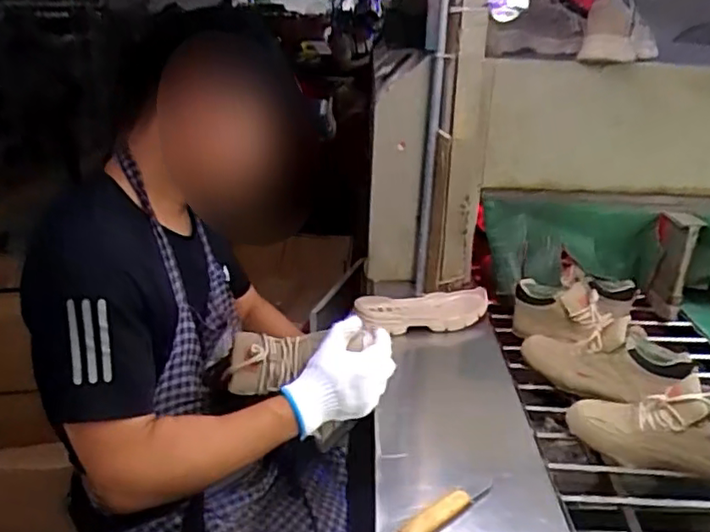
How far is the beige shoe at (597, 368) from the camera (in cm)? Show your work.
Edges: (521, 345), (694, 372)
Real span parallel to the image plane ≈ 30.7 cm
Span in pixels = √((694 - 521)² + (372 - 345)²) = 175 px
Focal length ≈ 630 px
Depth = focal length · real span / span in pixels = 630 · 30.7 / 175 = 110.5 cm
